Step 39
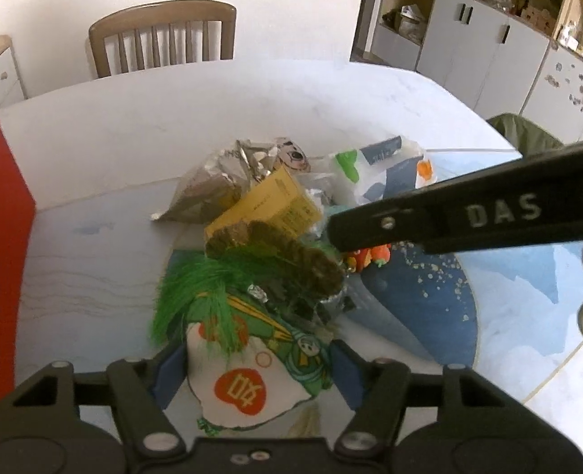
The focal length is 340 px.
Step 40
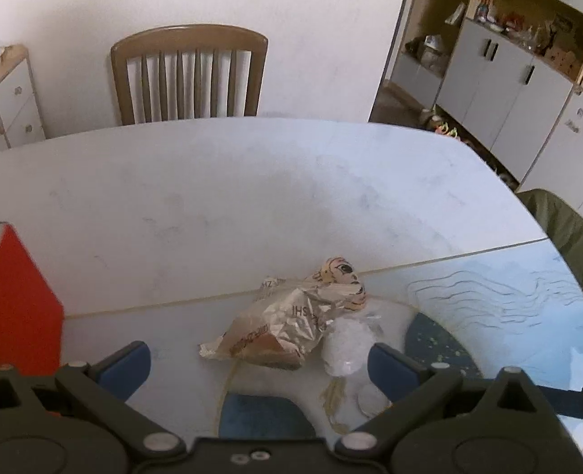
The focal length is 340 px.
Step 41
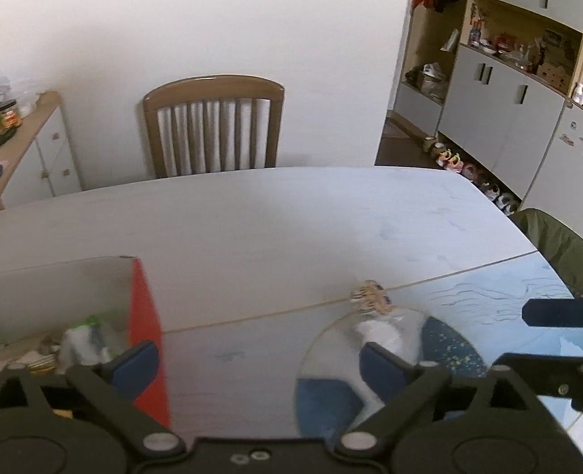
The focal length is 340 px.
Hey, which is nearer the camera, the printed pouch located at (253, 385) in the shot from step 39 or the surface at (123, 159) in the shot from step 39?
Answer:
The printed pouch located at (253, 385) in the shot from step 39
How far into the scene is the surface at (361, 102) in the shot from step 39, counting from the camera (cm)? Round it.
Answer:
44 centimeters
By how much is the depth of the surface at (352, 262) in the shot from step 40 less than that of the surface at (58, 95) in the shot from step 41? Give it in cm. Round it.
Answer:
50 centimeters
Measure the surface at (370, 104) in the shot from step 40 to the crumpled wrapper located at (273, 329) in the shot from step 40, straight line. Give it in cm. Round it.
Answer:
130 centimeters
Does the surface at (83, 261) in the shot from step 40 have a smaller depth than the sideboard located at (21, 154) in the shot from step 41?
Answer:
Yes
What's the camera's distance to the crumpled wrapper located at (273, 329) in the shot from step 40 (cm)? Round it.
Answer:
20 centimeters
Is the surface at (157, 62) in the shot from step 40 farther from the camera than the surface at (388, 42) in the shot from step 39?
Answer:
No
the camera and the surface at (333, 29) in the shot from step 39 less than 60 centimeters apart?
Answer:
No
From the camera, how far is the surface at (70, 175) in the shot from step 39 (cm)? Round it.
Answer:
28 centimeters
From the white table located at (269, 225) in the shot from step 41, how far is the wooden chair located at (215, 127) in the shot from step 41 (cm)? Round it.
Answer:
74 centimeters
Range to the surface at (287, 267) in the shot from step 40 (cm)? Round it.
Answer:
31 centimeters
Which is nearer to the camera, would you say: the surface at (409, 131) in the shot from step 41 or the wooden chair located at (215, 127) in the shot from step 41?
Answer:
The wooden chair located at (215, 127) in the shot from step 41
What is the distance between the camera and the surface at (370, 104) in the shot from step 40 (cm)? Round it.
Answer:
130 centimeters
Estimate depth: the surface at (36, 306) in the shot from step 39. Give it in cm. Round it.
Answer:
19 centimeters
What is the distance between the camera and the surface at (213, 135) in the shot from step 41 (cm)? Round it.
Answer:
109 centimeters
